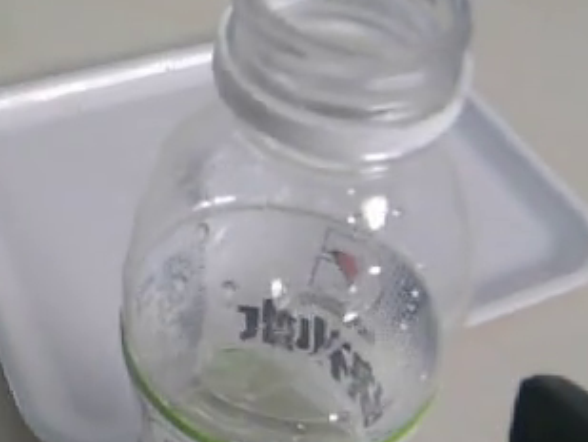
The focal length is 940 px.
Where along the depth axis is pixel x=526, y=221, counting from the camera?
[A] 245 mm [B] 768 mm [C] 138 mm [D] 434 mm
D
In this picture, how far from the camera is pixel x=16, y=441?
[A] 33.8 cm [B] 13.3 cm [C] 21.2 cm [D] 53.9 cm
A
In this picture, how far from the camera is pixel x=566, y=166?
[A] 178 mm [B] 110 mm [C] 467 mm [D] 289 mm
C
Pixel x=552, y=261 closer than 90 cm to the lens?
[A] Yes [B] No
A
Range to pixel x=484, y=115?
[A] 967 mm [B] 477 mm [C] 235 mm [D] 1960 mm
B
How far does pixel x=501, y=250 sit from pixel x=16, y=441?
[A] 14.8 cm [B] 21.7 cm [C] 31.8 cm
B
